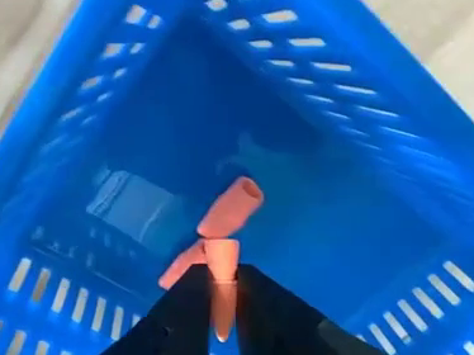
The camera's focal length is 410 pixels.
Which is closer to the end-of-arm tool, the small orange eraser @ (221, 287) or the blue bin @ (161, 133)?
the small orange eraser
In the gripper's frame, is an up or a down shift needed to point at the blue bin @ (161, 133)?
up
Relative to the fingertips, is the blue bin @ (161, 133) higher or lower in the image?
higher
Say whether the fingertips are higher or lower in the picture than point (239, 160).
lower
